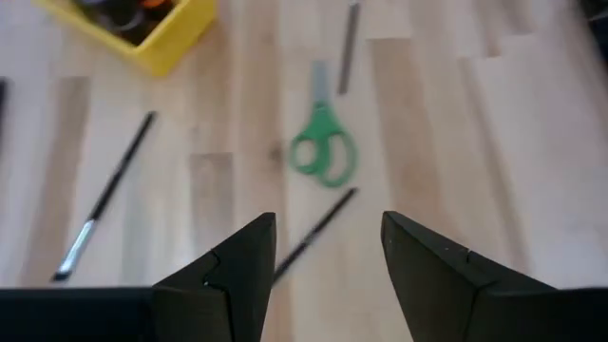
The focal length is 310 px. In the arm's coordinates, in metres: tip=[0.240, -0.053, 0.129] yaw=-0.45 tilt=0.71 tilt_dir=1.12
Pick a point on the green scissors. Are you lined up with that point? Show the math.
Green scissors: pixel (323, 153)
Going straight down, the gripper lands at: (320, 262)
Error right in the image ≈ 0.005 m
Error up in the image ≈ 0.091 m
Image right, in the arm's axes = (cos(yaw), sin(yaw)) = (cos(-0.45), sin(-0.45)) = (0.900, -0.435)
Image up, in the arm's axes = (-sin(yaw), cos(yaw)) = (0.435, 0.900)
Move = error right × image right + error up × image up = 0.005 × (0.900, -0.435) + 0.091 × (0.435, 0.900) = (0.044, 0.080) m
Goal = tip + move = (0.240, -0.053) + (0.044, 0.080) = (0.284, 0.027) m
Distance to move = √(0.044² + 0.080²) = 0.091 m
Lined up (within 0.02 m)? 0.091 ≥ 0.02, so no
